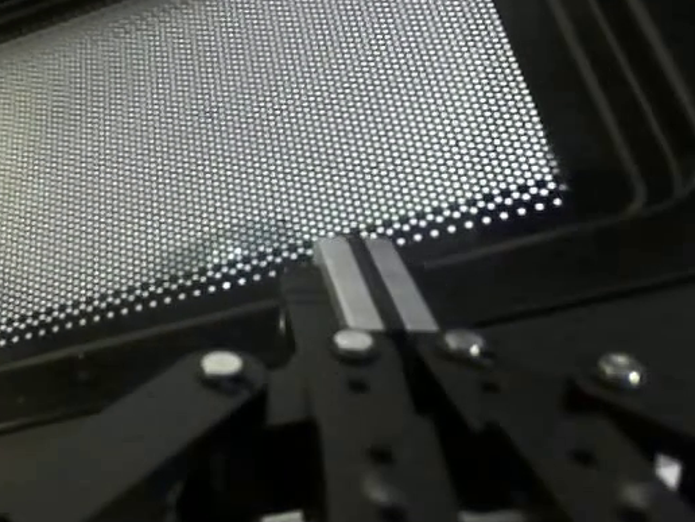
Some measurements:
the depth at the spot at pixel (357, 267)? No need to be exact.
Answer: 156 millimetres
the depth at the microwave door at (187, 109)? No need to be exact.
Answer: 271 millimetres
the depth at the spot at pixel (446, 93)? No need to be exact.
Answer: 248 millimetres
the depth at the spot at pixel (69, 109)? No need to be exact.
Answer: 284 millimetres
